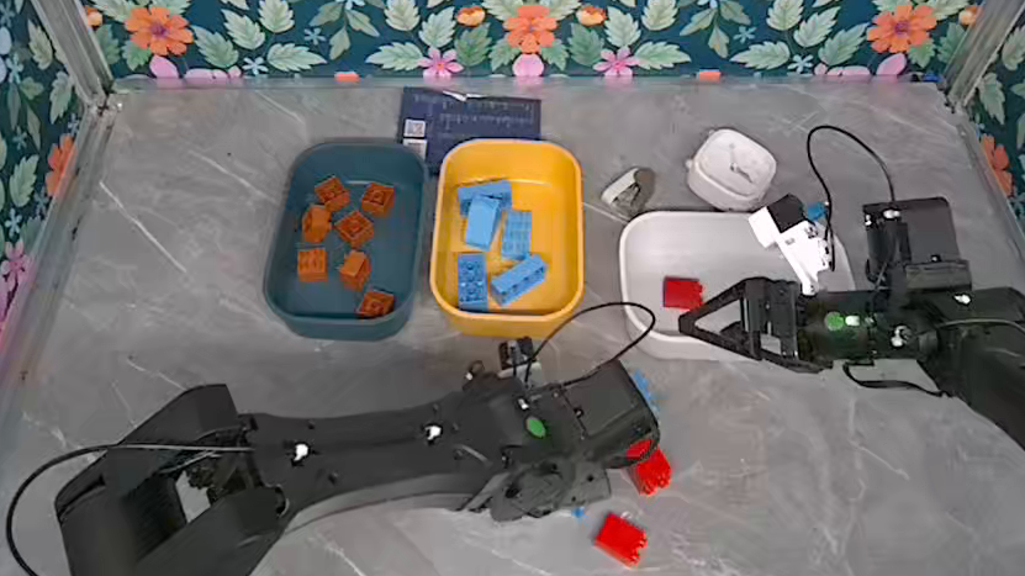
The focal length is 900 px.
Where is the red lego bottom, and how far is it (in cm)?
(614, 535), 85.3 cm
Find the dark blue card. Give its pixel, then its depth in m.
(433, 120), 1.163 m
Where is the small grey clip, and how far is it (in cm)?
(629, 194), 108.5 cm
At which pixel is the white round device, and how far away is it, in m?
(730, 170), 1.086 m
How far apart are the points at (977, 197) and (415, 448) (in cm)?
87.7
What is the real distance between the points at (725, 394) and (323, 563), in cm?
43.5
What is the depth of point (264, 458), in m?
0.475
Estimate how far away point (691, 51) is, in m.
1.222
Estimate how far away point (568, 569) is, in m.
0.835
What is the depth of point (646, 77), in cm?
124.8
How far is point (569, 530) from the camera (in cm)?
85.6
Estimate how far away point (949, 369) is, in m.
0.615
